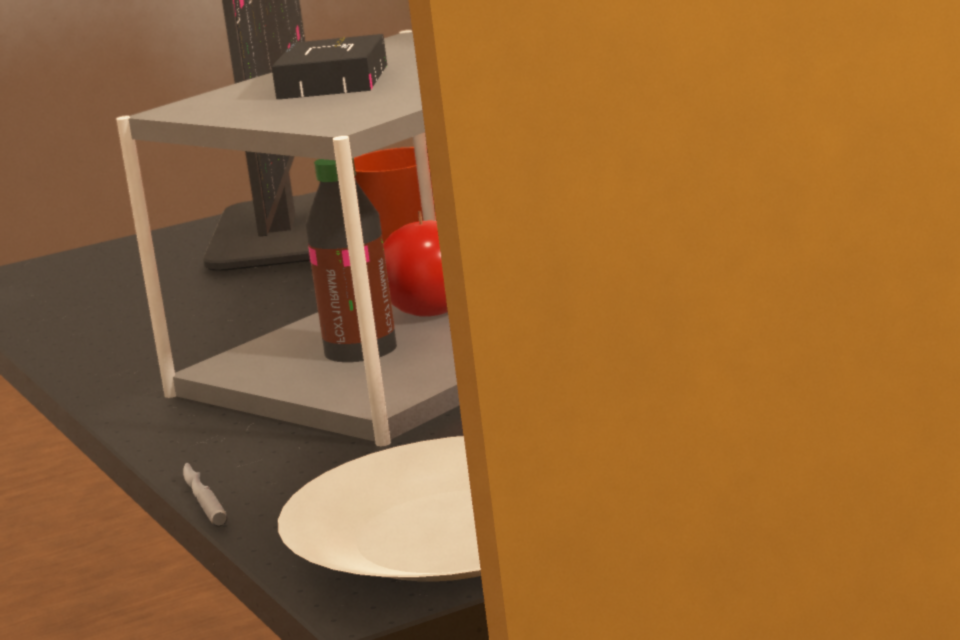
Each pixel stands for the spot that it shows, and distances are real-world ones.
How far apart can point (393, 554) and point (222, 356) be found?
0.41 meters

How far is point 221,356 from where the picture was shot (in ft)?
5.32

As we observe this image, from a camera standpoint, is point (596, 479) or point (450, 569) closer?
point (596, 479)

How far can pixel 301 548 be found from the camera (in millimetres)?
1235

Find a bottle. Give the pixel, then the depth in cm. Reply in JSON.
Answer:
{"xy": [339, 273], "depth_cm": 154.9}

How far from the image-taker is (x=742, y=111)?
89.2 cm

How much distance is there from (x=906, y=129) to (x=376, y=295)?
68.7cm

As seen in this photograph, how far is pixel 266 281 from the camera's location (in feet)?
6.12

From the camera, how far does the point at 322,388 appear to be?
1522 mm

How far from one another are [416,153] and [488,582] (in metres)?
0.91

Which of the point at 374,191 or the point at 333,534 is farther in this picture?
the point at 374,191

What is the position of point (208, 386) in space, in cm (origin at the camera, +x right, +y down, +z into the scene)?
(-20.6, 5.0, 156.2)

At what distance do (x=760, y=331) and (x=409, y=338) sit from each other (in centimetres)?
71.1

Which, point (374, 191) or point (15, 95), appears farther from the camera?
point (15, 95)

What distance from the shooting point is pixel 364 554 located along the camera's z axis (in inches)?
49.60

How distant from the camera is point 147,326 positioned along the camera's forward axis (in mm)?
1776

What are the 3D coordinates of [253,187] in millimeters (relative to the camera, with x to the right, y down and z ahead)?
(-189, -111, 1722)

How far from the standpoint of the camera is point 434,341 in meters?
1.60
